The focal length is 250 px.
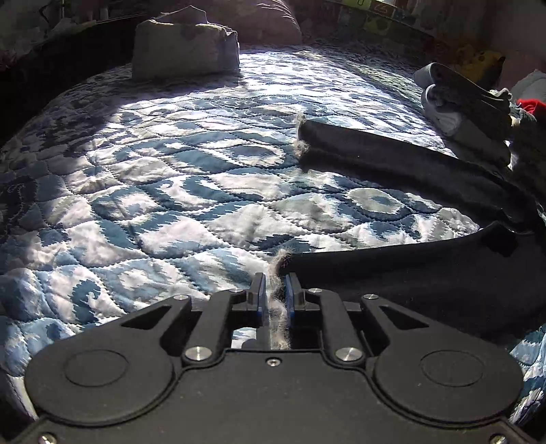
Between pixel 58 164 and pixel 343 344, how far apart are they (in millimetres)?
339

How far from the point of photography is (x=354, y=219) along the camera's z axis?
211mm

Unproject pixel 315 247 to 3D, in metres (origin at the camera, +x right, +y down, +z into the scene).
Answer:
(0.030, 0.020, 0.183)

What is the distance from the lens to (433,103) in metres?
0.400

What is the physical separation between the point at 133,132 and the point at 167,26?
0.358m

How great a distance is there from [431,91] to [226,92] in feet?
1.319

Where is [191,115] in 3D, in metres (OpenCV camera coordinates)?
(-0.116, -0.146, 0.323)

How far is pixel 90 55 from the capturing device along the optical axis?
0.754 m

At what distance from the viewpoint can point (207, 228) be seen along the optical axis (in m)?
0.187

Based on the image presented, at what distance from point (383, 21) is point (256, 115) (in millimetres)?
1638

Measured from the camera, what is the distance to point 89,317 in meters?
0.123

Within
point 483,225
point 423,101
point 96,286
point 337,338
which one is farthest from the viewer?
point 423,101

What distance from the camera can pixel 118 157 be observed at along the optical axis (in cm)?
23.9

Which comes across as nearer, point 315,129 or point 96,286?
point 96,286

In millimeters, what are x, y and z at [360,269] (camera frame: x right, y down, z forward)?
(62, 36, 174)

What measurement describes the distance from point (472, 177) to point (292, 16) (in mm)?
1230

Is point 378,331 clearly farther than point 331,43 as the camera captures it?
No

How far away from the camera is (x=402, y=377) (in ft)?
0.152

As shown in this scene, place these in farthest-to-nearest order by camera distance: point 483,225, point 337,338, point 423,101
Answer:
point 423,101 → point 483,225 → point 337,338

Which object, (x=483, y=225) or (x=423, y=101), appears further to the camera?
(x=423, y=101)

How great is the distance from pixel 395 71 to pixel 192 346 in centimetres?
136.7

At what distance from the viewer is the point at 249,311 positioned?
97 mm

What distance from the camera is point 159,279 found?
0.496ft
